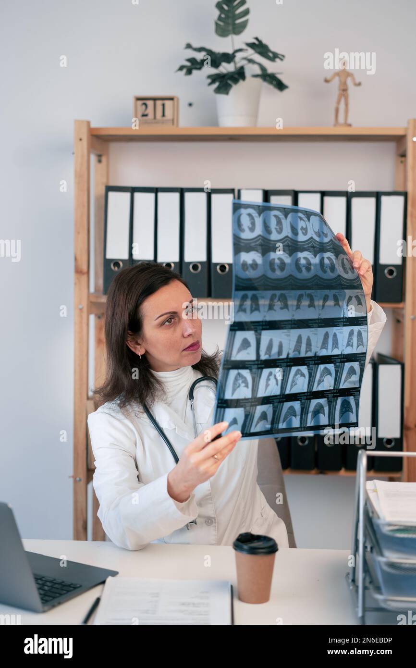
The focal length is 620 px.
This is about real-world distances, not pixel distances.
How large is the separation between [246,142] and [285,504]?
4.46 feet

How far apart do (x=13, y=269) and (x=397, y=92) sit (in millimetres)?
1590

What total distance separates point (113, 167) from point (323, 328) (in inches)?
58.2

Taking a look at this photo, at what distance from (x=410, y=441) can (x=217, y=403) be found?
1.25m

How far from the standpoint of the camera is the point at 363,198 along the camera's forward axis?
6.66 feet

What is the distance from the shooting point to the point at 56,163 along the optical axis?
235 centimetres

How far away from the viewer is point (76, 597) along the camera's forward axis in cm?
98

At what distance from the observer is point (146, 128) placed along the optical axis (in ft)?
6.89

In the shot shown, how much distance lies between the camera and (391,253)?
2037mm

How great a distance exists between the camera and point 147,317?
1.48 metres

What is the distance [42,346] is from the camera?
2.41 m

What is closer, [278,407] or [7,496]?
[278,407]

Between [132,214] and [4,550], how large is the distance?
138 cm

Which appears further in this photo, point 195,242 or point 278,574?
point 195,242

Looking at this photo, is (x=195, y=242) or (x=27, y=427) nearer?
(x=195, y=242)

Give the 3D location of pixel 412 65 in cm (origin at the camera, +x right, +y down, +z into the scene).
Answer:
(75, -98, 225)

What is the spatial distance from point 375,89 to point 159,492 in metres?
1.79

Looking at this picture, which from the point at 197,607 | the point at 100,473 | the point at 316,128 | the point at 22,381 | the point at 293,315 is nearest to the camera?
the point at 197,607

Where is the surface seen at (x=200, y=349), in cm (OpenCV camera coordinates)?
(-2, 4, 151)

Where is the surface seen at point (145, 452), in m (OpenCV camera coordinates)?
(-0.14, 0.27, 1.42)

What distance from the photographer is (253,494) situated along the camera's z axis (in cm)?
149

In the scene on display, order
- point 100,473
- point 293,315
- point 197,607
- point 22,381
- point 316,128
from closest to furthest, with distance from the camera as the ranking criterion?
point 197,607, point 293,315, point 100,473, point 316,128, point 22,381

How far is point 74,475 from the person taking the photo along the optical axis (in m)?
2.14
